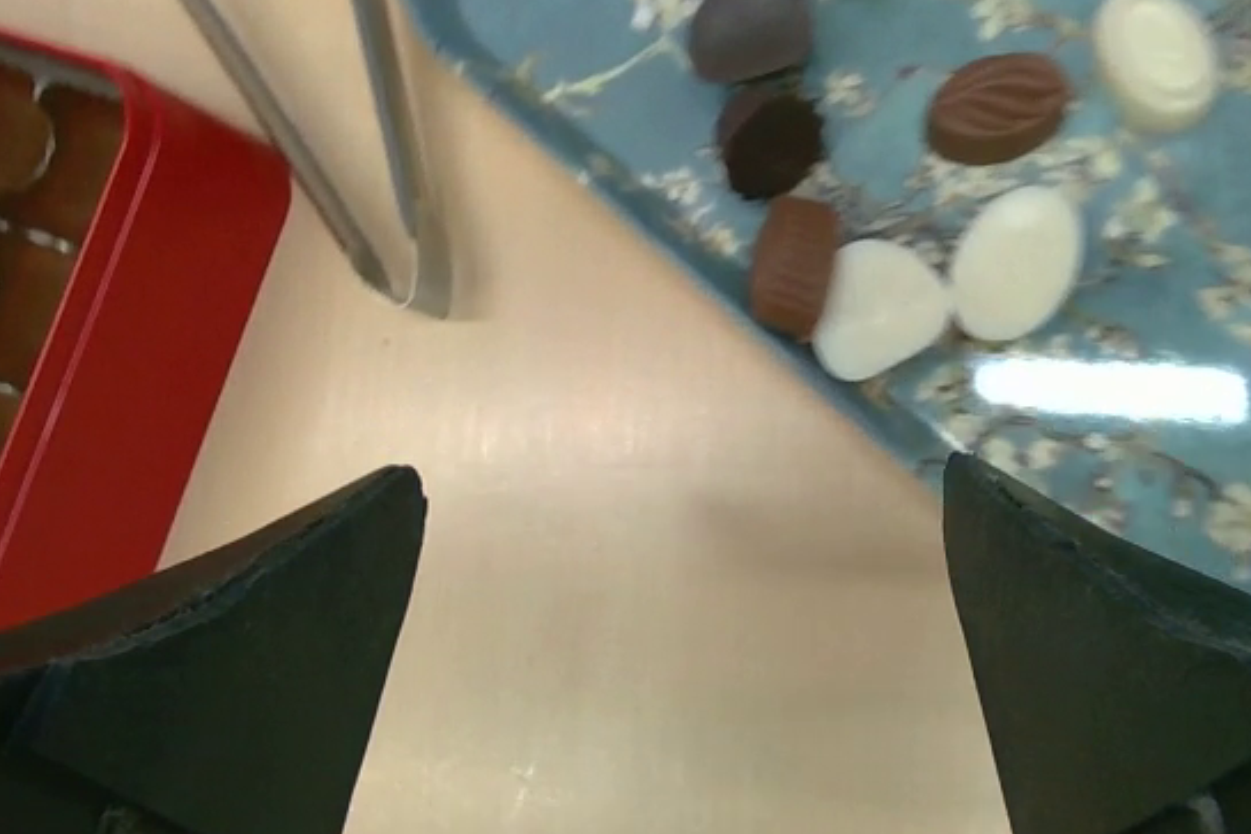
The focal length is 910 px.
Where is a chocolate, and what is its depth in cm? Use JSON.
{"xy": [749, 26], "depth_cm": 22.7}
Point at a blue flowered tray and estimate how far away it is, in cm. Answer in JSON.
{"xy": [1229, 398], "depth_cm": 21.2}
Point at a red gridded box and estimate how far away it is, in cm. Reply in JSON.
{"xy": [92, 472], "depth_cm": 25.3}
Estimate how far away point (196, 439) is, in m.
0.28
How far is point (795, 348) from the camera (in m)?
0.22
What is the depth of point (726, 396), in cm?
24.4
